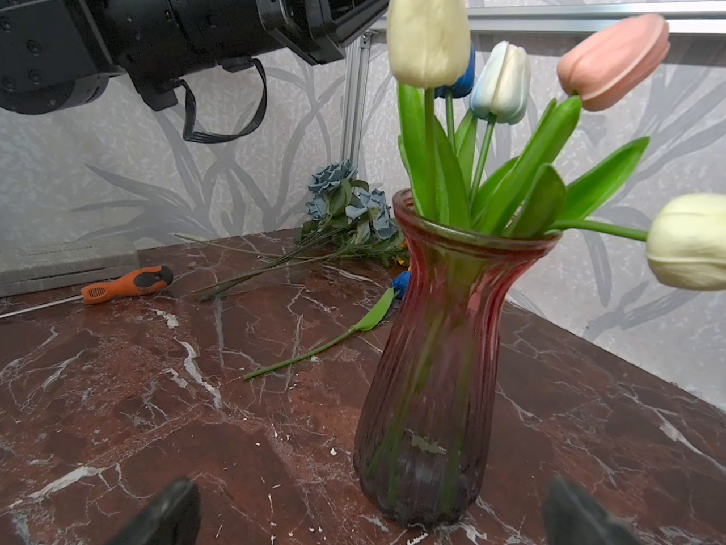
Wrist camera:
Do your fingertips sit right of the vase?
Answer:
no
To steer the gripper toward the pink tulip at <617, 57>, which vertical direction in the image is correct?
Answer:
up
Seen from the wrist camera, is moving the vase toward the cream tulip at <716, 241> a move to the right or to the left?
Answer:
right
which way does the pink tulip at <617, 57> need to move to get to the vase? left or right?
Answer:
left
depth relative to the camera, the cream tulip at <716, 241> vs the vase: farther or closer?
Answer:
closer
